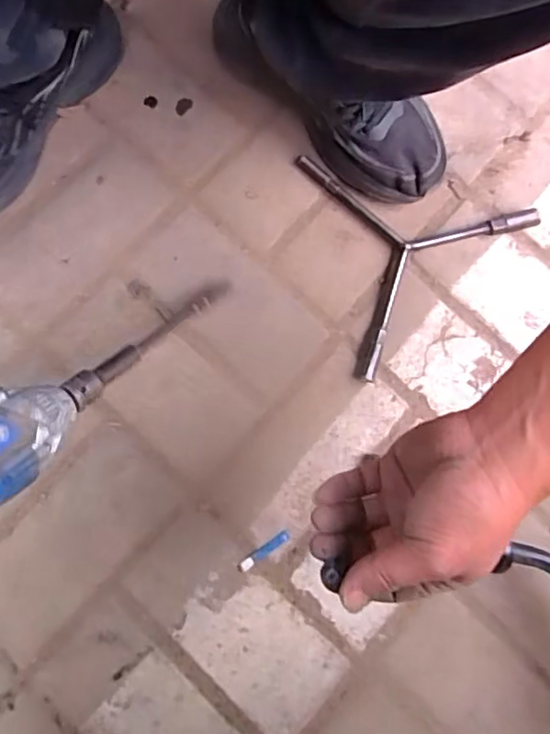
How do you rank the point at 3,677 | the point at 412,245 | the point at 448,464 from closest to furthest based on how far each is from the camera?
the point at 448,464, the point at 3,677, the point at 412,245

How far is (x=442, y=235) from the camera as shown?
0.594 meters

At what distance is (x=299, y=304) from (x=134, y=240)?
6.67 inches

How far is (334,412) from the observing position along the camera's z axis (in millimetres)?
561

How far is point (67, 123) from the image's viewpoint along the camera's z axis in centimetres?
55.1

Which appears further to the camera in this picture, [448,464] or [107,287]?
[107,287]

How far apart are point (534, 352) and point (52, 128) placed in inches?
18.62

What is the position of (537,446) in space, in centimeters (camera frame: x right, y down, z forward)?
(12.6, 3.7, 30.8)

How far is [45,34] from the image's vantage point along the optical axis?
0.413m

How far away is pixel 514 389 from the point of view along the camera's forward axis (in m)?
0.320

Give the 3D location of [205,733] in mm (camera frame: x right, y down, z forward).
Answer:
(-59, 292, 521)

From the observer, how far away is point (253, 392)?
555 mm

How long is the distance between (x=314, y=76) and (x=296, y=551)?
0.392 meters

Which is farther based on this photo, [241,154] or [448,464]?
[241,154]

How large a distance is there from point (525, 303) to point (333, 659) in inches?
14.13

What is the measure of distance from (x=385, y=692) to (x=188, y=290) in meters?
0.377

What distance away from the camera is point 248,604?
0.537 meters

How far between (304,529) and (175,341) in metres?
0.199

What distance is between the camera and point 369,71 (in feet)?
1.331

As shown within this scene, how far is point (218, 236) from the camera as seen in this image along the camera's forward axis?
564mm

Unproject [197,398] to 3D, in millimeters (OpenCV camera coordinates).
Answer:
(-71, 27, 548)

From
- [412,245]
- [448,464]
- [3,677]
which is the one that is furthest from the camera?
[412,245]
